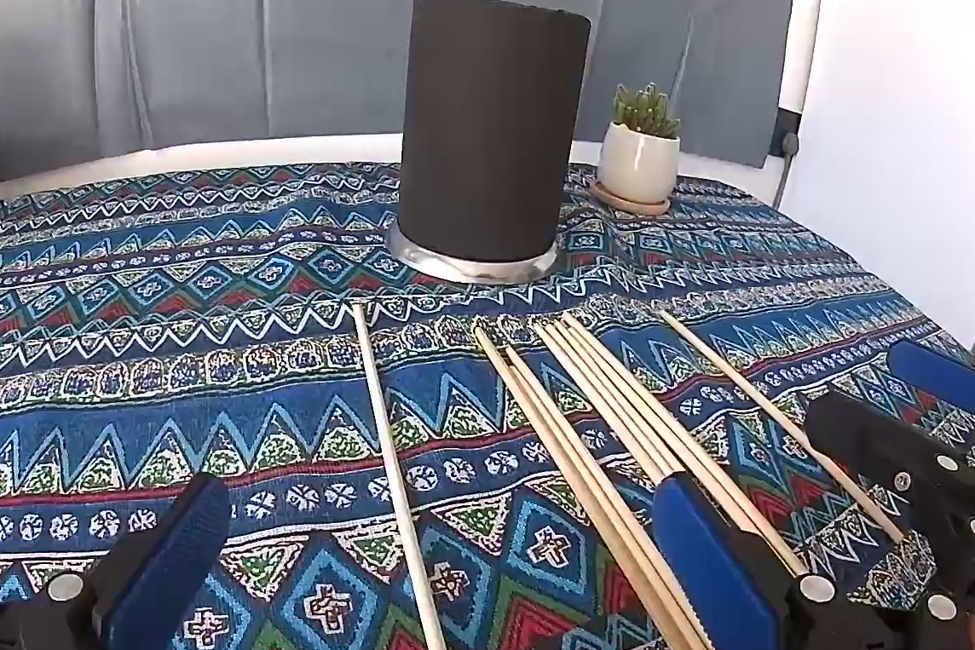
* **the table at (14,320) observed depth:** 23.4 cm
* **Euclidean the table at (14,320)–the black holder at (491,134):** 29.8 cm
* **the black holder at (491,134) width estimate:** 10.1 cm
